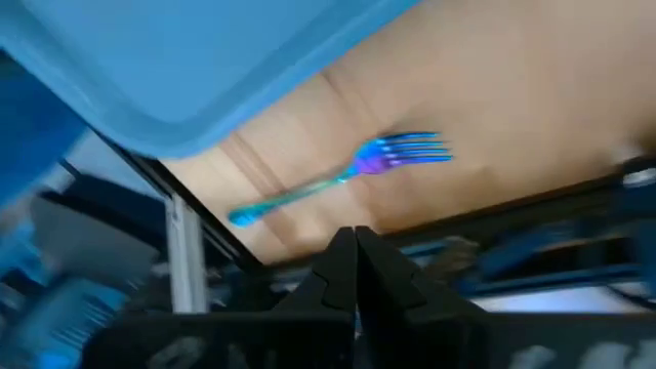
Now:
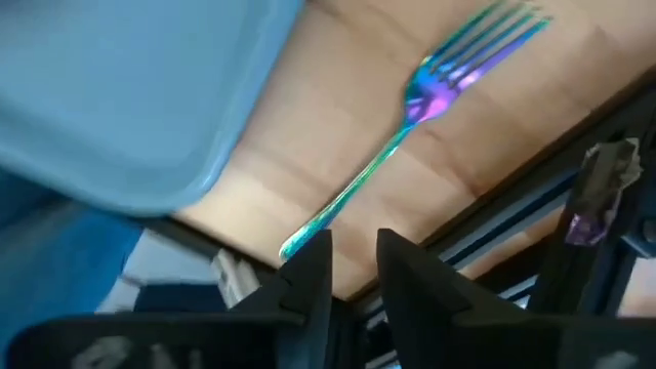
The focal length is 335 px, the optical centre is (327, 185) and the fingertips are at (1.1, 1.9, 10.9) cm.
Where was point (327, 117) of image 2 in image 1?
[300, 142]
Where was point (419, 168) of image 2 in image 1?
[350, 199]
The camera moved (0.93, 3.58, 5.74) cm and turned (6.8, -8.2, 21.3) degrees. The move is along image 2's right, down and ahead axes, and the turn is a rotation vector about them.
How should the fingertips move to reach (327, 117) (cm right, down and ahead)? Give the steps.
Match in image 1: (300, 142)
Lens distortion: small
Corrected for the turn = (300, 142) rotated by (-6.8, 8.2, -21.3) degrees = (341, 185)
Disparity in y = 185 - 117 = 68 px
Pixels from centre = 185 - 185 = 0 px
Depth = (focal length * move down - pixels from centre * move ahead) / disparity = (335 * 3.58 - 0 * 5.74) / 68 = (1199.3 - 0) / 68 = 1199.3 / 68 = 17.6 cm
Right of the camera = (x - centre x) * depth / focal length = (327 - 327) * 17.6 / 335 = 0.0 cm
Down from the camera = (y - centre y) * depth / focal length = (117 - 185) * 17.6 / 335 = -3.6 cm
From the fingertips = (right, down, depth) - fingertips = (0.0, -3.6, 17.6) - (1.1, 1.9, 10.9) = (-1.1, -5.5, 6.7) cm
Would closing now pinch that exact spot? no
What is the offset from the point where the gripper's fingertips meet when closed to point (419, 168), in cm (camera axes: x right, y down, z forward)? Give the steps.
Match in image 1: (350, 199)
Lens distortion: small
Corrected for the turn = (350, 199) rotated by (-6.8, 8.2, -21.3) degrees = (410, 220)
Disparity in y = 220 - 168 = 52 px
Pixels from centre = 220 - 185 = 35 px
Depth = (focal length * move down - pixels from centre * move ahead) / disparity = (335 * 3.58 - 35 * 5.74) / 52 = (1199.3 - 200.9) / 52 = 998.4 / 52 = 19.2 cm
Right of the camera = (x - centre x) * depth / focal length = (419 - 327) * 19.2 / 335 = 5.3 cm
Down from the camera = (y - centre y) * depth / focal length = (168 - 185) * 19.2 / 335 = -1.0 cm
From the fingertips = (right, down, depth) - fingertips = (5.3, -1.0, 19.2) - (1.1, 1.9, 10.9) = (4.2, -2.9, 8.3) cm
Would closing now pinch that exact spot? no
